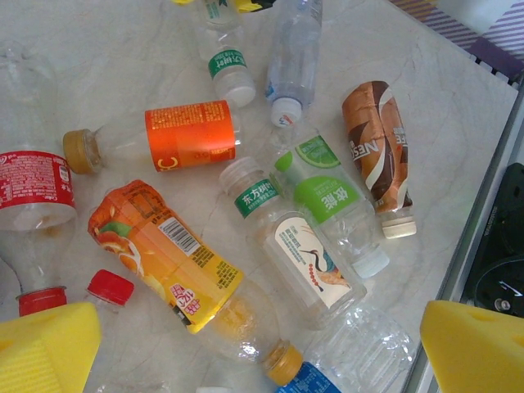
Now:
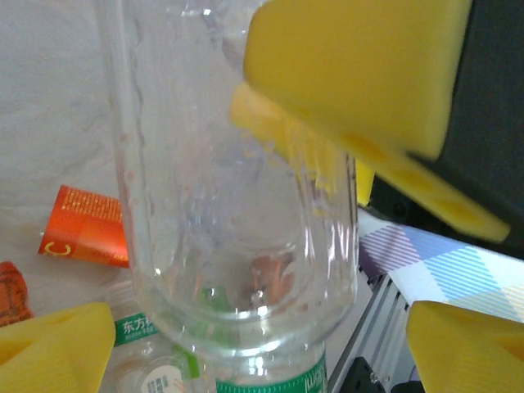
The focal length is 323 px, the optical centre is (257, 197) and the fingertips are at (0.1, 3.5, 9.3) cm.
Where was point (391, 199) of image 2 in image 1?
out of view
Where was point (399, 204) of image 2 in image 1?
out of view
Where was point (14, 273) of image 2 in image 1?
[145, 186]
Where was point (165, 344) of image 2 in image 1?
[286, 202]
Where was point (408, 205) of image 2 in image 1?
out of view
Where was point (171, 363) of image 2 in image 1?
[294, 215]
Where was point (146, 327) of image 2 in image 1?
[261, 195]
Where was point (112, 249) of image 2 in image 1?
[208, 147]
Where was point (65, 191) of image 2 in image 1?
[150, 114]
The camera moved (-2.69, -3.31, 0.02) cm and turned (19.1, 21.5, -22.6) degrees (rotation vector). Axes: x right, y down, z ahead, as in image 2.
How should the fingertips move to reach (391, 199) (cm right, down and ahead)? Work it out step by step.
Same point in image 1: out of view, so can't triangulate
Depth ≈ 12.8 cm
Right of the camera = (x - centre x) * depth / focal length = (391 - 257) * 12.8 / 323 = 5.3 cm
Down from the camera = (y - centre y) * depth / focal length = (199 - 197) * 12.8 / 323 = 0.1 cm
From the fingertips = (right, down, depth) - fingertips = (5.3, 0.1, 12.8) - (0.1, 3.5, 9.3) = (5.2, -3.4, 3.5) cm
Between the fingers? no
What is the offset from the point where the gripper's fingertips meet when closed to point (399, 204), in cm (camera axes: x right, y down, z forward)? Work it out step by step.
Same point in image 1: out of view, so can't triangulate
Depth ≈ 12.7 cm
Right of the camera = (x - centre x) * depth / focal length = (399 - 257) * 12.7 / 323 = 5.6 cm
Down from the camera = (y - centre y) * depth / focal length = (204 - 197) * 12.7 / 323 = 0.3 cm
From the fingertips = (right, down, depth) - fingertips = (5.6, 0.3, 12.7) - (0.1, 3.5, 9.3) = (5.5, -3.2, 3.4) cm
Between the fingers? no
